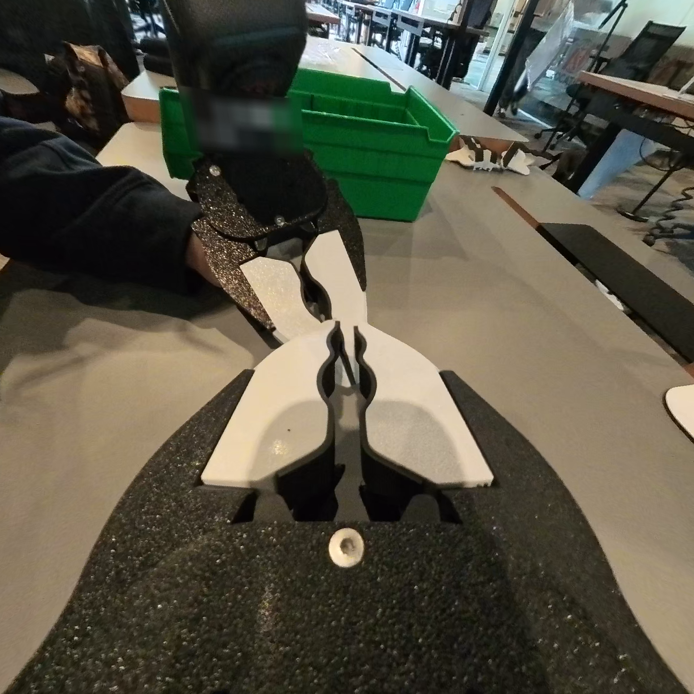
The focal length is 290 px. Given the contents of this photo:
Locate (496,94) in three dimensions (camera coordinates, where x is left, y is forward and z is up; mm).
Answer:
(-1279, 2485, 2158)

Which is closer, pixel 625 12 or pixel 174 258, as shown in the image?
pixel 174 258

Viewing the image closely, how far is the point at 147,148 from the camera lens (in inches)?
16.09

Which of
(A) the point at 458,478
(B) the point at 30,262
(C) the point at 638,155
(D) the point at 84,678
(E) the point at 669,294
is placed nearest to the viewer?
(D) the point at 84,678

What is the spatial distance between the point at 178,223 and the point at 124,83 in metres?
0.983

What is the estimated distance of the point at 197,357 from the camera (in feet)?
0.690

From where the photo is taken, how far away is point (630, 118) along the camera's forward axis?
4.591 feet

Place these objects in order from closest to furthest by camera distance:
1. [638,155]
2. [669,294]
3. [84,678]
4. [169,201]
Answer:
[84,678]
[169,201]
[669,294]
[638,155]

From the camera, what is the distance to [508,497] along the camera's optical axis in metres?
0.060

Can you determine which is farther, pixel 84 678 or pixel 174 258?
pixel 174 258

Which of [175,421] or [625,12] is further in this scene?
[625,12]

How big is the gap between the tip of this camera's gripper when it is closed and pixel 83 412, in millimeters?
170

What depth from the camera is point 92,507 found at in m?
0.147

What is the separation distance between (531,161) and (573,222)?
20.0 centimetres

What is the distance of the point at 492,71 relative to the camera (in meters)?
4.595

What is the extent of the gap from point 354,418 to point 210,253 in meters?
0.133

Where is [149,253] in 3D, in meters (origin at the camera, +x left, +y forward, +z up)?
(0.147, 0.217, 0.069)

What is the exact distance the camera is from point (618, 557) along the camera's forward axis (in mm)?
165

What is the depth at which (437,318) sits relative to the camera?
271 millimetres

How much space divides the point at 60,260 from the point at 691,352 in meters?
0.572

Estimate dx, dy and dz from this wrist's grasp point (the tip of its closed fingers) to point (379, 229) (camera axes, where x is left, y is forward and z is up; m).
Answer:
(-0.040, 0.217, 0.135)

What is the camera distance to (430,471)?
64 millimetres

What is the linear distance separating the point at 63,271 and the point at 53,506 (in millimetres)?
196

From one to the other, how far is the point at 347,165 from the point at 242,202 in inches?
7.70

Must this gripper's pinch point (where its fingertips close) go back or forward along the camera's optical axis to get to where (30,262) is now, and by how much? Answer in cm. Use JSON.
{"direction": "forward", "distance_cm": 9.4}

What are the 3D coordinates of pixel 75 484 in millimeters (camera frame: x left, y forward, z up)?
(142, 152, -72)

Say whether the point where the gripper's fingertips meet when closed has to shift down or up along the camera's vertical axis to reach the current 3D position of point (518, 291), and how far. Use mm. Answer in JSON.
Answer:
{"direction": "up", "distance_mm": 50}
